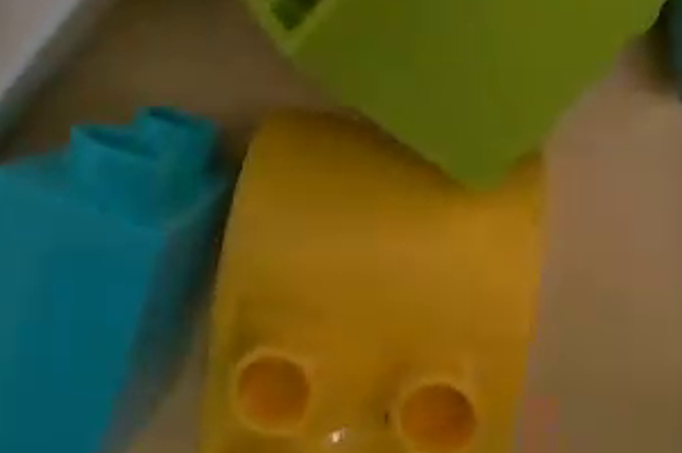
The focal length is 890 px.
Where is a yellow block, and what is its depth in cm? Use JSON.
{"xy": [363, 361], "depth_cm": 8.8}
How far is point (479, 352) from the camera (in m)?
0.088
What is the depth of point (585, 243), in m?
0.105
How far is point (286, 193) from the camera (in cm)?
9.0
